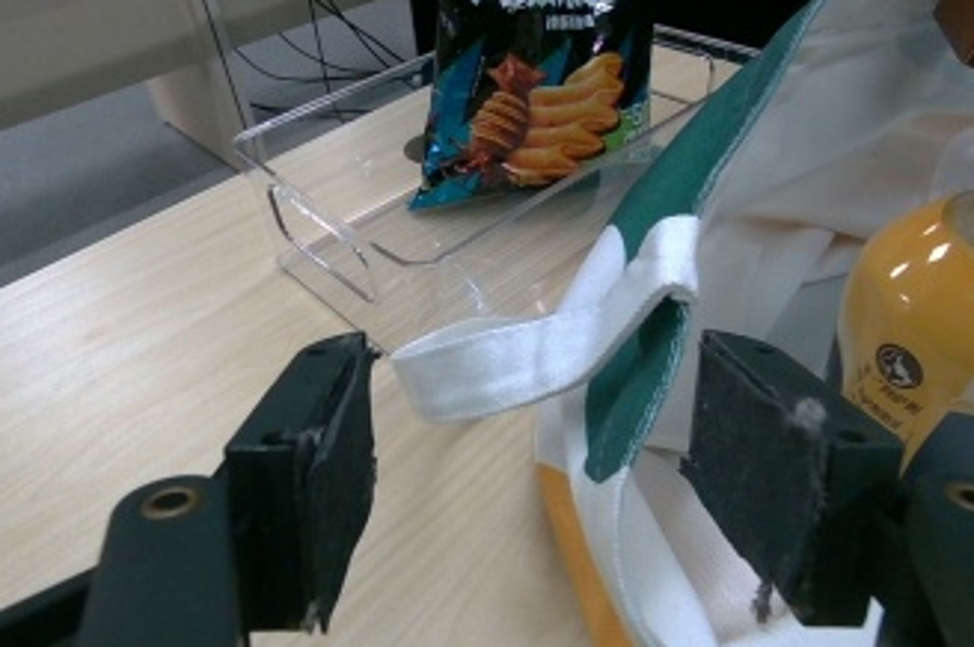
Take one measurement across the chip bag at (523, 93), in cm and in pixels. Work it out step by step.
Physical size ≈ 11.8 cm
Edges: (435, 93), (648, 93)
Apparent size = 648 − 435 = 213 px
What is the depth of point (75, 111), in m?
2.063
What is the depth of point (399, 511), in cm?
25.5
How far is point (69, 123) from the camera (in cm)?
199.7
